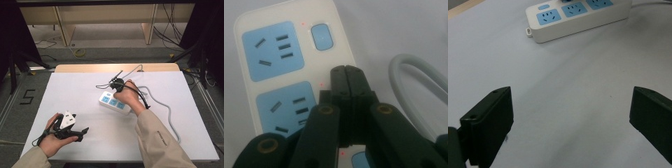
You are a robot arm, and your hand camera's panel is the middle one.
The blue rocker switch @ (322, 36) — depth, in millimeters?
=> 118 millimeters
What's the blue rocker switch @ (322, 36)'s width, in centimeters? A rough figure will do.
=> 1 centimeter
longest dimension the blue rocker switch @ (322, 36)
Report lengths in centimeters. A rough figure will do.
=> 2 centimeters
